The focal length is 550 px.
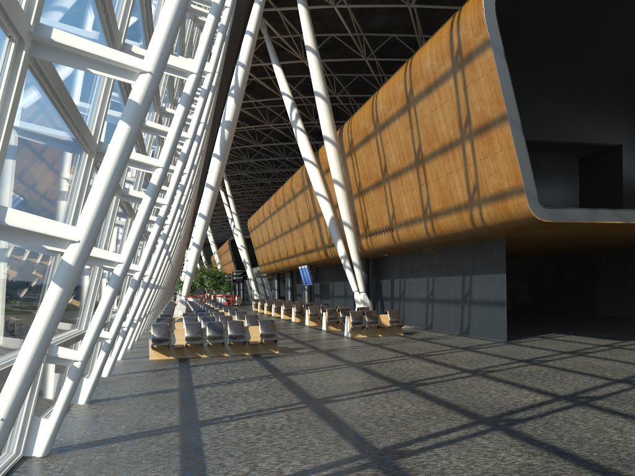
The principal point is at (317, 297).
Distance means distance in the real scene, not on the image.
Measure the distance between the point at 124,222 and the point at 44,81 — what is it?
6646mm

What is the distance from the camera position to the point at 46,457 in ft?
18.7

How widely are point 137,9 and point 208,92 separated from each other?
2100mm

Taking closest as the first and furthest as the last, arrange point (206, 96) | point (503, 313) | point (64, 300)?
point (64, 300), point (206, 96), point (503, 313)

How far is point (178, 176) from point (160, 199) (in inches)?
18.2

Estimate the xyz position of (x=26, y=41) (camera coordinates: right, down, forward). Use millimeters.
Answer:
(-1694, -1491, 3181)

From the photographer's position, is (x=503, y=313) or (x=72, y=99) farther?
(x=503, y=313)

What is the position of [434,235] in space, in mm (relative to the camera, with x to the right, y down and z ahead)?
(3559, -1873, 16646)

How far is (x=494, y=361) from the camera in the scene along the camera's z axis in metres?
11.9

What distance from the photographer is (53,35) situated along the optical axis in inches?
129

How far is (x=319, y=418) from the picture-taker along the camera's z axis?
7120mm

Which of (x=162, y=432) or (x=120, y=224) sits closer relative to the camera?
(x=162, y=432)

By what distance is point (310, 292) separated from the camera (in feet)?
125

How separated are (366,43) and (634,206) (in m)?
22.8

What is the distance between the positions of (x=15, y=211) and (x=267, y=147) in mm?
60985

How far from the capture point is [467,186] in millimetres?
13993

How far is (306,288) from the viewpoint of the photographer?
38113 millimetres

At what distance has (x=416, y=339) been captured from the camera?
668 inches

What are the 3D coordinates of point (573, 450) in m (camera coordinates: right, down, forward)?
(2.60, 1.55, 5.55)

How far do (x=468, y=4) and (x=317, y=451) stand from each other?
11.0 meters

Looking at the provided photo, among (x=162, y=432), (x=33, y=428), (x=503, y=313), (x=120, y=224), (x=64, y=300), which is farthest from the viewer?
(x=503, y=313)

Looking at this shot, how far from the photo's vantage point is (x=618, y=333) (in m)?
17.5

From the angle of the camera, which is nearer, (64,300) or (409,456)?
(64,300)
